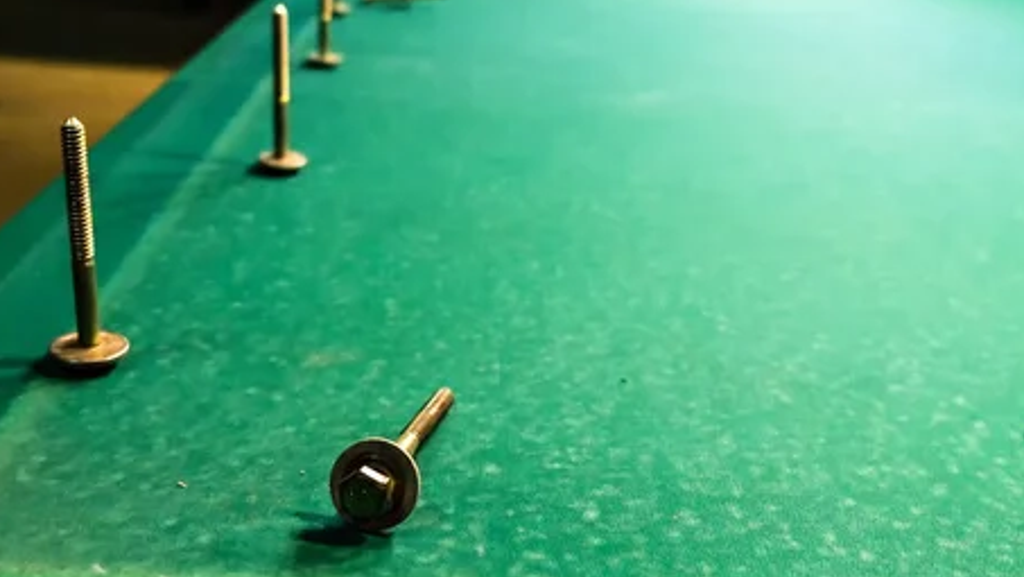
Depth estimate for the threaded bolt at (82, 263), please. I need it in cm. No need to be exact. Answer: It's about 70 centimeters away.
Do you think pixel (620, 562) or pixel (389, 365) is closer to the camera? Answer: Pixel (620, 562) is the nearer one.
depth from camera for pixel (317, 354)
I need it in cm. No need to be exact. Answer: The depth is 75 centimeters.
